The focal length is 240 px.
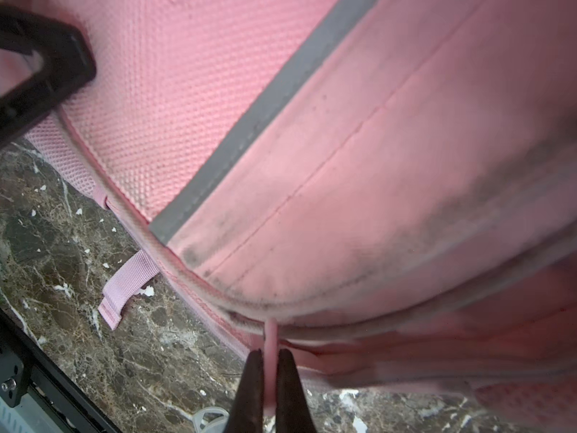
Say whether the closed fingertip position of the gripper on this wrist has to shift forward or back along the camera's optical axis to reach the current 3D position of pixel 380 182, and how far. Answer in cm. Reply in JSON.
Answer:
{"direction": "back", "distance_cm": 2.1}

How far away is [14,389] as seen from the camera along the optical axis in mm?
241

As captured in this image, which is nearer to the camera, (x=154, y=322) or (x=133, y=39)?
(x=133, y=39)

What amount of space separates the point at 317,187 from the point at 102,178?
0.262ft

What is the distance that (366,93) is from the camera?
2.61 inches

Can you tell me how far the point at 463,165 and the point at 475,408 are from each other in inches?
5.97

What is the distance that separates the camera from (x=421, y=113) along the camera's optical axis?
65 millimetres

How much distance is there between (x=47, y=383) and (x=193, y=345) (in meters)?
0.21

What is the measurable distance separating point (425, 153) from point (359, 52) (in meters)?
0.03

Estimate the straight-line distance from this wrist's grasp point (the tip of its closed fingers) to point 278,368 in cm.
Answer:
2.0

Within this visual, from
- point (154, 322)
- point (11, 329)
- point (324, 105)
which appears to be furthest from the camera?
point (11, 329)

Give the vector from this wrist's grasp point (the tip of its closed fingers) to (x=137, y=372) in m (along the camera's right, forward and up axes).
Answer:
(-0.130, 0.115, -0.082)

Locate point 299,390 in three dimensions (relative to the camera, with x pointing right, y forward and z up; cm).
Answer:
(0.3, 6.7, -4.6)

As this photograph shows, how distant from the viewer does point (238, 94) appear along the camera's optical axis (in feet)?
0.24

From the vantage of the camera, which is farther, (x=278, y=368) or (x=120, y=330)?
(x=120, y=330)

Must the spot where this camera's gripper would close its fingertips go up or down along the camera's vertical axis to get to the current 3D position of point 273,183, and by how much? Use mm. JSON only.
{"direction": "up", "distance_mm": 63}

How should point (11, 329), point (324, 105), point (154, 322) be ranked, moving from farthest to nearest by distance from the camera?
point (11, 329)
point (154, 322)
point (324, 105)

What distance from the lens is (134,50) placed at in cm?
7.4

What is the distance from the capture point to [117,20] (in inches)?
2.91

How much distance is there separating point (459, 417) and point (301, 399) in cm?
14.1

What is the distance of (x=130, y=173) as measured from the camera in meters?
0.08

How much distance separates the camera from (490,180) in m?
0.07

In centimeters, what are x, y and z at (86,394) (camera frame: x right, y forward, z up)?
(-21.0, 22.7, -17.3)

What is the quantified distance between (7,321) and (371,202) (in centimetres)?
42.1

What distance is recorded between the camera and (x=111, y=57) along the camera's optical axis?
0.08 m

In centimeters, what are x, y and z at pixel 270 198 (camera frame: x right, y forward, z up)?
(-0.6, 7.7, 0.5)

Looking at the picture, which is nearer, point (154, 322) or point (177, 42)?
point (177, 42)
